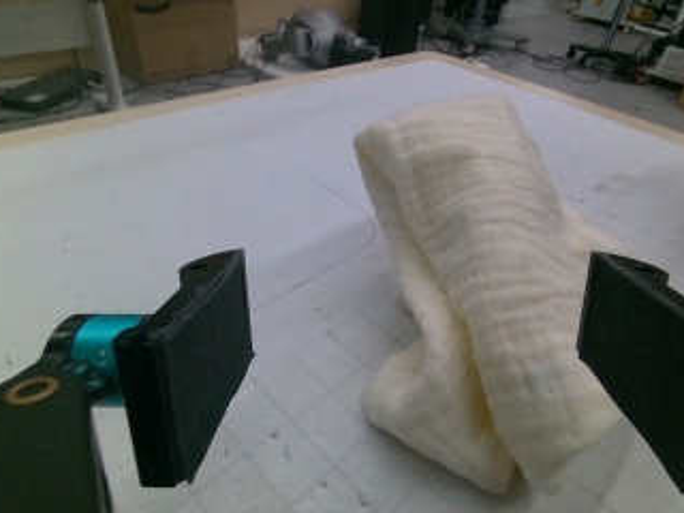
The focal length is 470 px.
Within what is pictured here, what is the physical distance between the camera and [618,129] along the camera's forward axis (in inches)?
17.11

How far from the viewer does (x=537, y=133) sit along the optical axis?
410 mm

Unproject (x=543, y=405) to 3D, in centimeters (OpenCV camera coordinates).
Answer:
(6.1, 4.5, 13.6)

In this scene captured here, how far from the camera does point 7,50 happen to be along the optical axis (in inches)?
61.20

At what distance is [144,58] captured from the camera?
2143mm

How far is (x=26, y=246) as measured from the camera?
0.803ft

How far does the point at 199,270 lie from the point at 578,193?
314mm

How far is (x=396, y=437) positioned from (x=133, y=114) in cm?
35.3

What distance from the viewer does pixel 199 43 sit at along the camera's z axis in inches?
89.78

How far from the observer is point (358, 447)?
16.7 cm

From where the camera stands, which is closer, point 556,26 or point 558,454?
point 558,454

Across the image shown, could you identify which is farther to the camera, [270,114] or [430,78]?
[430,78]

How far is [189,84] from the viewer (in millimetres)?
2249

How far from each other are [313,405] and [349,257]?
0.307ft

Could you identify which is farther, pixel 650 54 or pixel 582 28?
pixel 582 28

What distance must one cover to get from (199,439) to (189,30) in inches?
98.25

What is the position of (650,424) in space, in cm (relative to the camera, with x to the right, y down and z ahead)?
(5.2, 2.8, 7.5)
